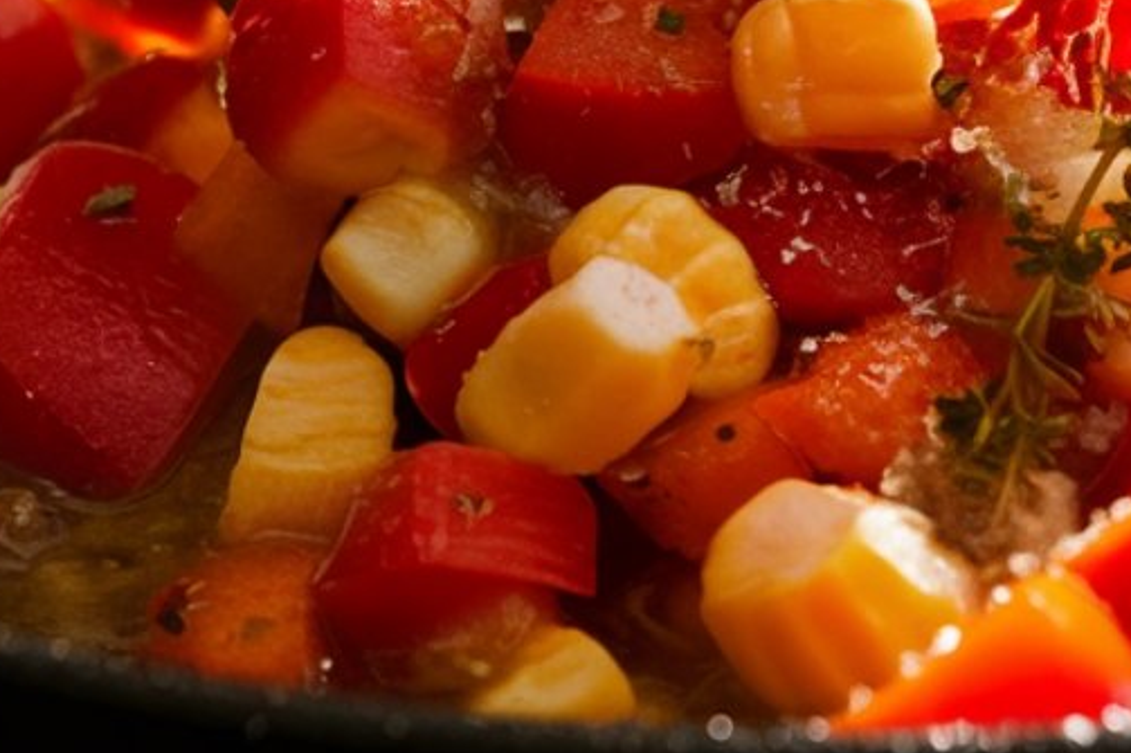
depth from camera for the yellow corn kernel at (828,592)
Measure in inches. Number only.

14.3

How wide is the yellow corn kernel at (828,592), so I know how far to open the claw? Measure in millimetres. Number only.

16

